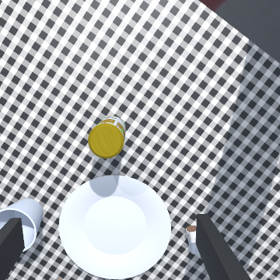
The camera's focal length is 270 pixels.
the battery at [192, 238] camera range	53.4 centimetres
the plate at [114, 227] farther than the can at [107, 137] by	16.5 centimetres
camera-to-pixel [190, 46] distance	49.4 centimetres
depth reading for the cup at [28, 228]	53.4 centimetres
